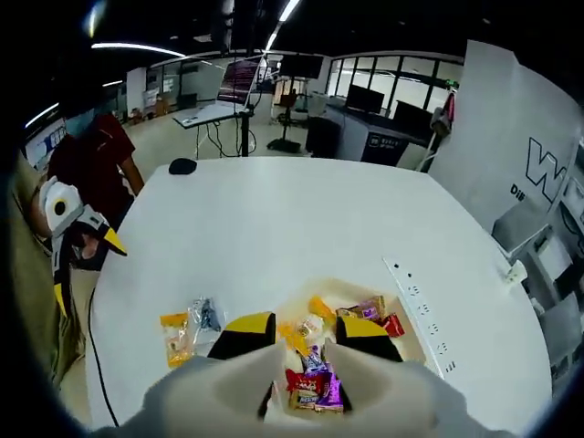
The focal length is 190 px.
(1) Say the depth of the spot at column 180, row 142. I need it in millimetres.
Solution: Looks like 2517 mm.
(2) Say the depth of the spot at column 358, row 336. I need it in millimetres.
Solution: Looks like 82 mm.
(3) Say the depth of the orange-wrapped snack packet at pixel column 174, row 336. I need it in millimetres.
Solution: Looks like 172 mm.
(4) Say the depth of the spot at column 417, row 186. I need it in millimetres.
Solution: Looks like 654 mm.
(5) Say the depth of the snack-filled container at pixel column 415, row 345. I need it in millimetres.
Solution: Looks like 195 mm.
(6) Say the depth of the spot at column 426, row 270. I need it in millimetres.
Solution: Looks like 338 mm.
